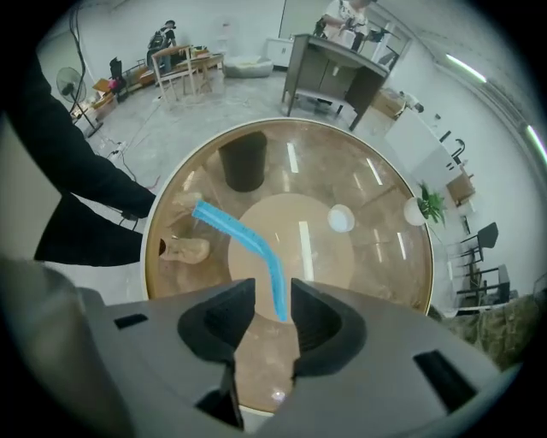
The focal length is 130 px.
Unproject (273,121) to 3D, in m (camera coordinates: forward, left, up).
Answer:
(0.259, -0.004, 0.220)

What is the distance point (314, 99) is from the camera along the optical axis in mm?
1374

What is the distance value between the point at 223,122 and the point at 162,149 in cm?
53.4

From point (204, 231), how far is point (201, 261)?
13.9cm

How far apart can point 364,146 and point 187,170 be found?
429 mm

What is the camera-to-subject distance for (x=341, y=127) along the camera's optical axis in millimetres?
1130

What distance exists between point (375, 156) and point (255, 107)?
129.7cm

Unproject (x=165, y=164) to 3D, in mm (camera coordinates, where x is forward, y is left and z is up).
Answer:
(690, 717, 353)

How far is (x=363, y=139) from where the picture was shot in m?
1.112

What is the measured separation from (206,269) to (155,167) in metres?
0.791

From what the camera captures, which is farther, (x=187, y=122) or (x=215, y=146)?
(x=187, y=122)

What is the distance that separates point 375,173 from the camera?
1.013 ft

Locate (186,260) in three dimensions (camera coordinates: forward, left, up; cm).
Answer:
(46.9, 35.6, -18.4)

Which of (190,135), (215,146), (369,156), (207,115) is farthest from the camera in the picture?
(207,115)

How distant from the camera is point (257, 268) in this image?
0.365m

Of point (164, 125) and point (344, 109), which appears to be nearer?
point (164, 125)

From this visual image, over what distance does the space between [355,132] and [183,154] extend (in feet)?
5.538

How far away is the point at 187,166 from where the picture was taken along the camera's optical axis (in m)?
0.188

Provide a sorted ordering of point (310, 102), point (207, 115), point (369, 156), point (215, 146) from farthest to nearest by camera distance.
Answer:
point (310, 102)
point (207, 115)
point (369, 156)
point (215, 146)

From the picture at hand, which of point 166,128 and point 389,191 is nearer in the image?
point 389,191

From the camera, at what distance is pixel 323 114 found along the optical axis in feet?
3.927

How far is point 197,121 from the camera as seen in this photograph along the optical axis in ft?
2.954

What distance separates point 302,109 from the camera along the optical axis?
1167 mm
